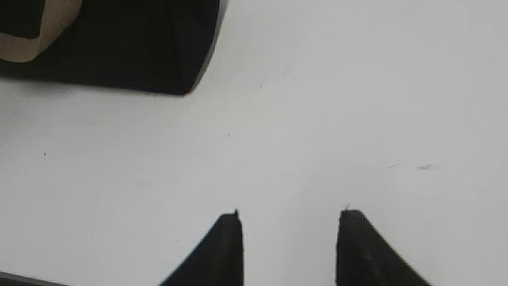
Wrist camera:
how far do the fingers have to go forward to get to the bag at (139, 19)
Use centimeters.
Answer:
27.3
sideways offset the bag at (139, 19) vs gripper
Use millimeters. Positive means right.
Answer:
-115
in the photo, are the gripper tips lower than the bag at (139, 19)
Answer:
yes
